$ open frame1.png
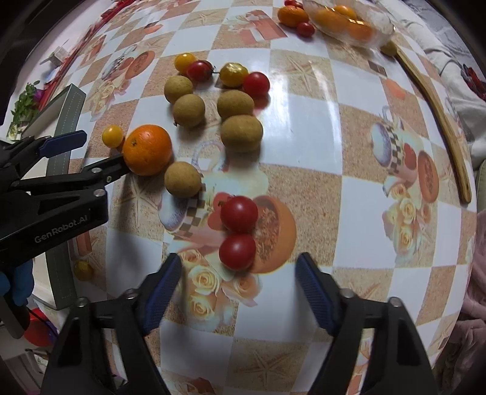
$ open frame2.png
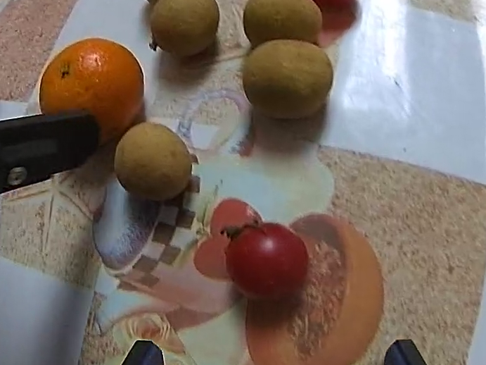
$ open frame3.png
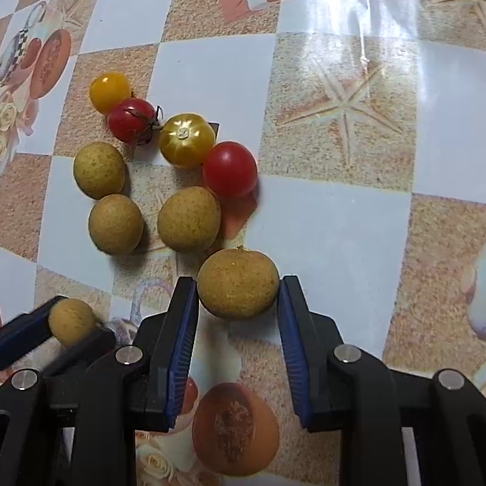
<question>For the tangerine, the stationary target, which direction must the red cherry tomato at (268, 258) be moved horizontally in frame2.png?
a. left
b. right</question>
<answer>a</answer>
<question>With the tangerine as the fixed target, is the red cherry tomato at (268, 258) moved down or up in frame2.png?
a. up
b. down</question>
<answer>a</answer>
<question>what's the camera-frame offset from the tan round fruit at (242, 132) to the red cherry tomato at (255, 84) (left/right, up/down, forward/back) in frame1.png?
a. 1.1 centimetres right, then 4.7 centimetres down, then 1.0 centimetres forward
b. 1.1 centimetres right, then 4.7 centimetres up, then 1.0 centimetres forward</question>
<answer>b</answer>
